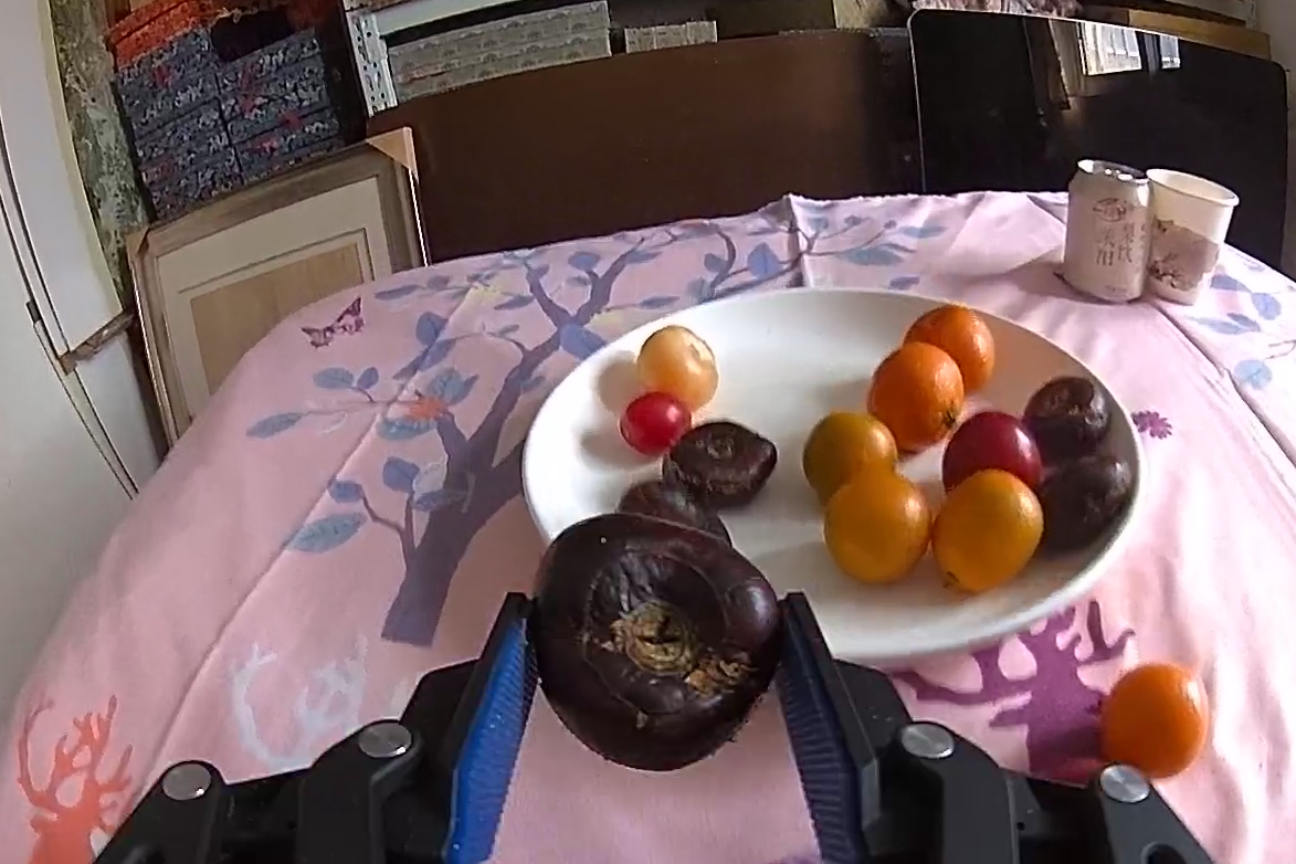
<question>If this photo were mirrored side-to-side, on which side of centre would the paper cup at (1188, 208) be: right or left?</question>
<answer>left</answer>
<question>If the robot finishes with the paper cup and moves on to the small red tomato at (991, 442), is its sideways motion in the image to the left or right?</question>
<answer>left</answer>
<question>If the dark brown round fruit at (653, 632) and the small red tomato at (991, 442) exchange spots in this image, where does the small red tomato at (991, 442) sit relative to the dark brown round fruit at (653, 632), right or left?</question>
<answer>left</answer>
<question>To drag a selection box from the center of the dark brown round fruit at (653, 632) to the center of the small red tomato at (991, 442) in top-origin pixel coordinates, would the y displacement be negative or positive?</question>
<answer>negative</answer>
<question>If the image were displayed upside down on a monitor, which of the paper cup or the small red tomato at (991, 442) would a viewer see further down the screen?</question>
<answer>the paper cup</answer>
